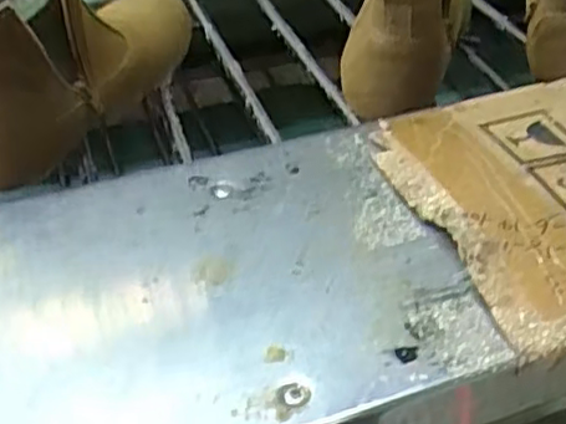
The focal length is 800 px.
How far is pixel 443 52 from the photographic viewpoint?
59.9cm

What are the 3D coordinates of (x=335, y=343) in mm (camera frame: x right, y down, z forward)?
(27, 68, 417)

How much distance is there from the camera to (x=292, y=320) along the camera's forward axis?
43.1 centimetres

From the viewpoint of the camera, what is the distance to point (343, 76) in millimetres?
664

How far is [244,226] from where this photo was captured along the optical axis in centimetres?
49.5

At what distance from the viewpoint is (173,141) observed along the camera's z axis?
645 mm

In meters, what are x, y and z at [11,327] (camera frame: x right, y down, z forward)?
(-0.141, 0.061, 0.449)

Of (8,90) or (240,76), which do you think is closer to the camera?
(8,90)

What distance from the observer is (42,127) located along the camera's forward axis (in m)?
0.617

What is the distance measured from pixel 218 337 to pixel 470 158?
0.204 m

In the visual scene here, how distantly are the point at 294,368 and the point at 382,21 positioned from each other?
0.969 feet

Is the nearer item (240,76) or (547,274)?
(547,274)

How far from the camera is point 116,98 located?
0.682m

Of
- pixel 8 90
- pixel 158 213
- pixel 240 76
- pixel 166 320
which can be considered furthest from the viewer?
pixel 240 76

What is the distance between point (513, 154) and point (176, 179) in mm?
222

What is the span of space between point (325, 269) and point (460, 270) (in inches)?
3.05

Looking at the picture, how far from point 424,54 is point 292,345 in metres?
0.273

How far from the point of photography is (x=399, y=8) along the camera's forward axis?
0.557m

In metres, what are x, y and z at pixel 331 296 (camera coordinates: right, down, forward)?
(0.027, 0.046, 0.441)

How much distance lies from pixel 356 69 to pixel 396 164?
13.9cm

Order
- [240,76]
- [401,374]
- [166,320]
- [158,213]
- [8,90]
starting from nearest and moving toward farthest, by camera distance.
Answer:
[401,374] < [166,320] < [158,213] < [8,90] < [240,76]

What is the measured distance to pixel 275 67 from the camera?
1.618 m

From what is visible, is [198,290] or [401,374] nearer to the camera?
[401,374]
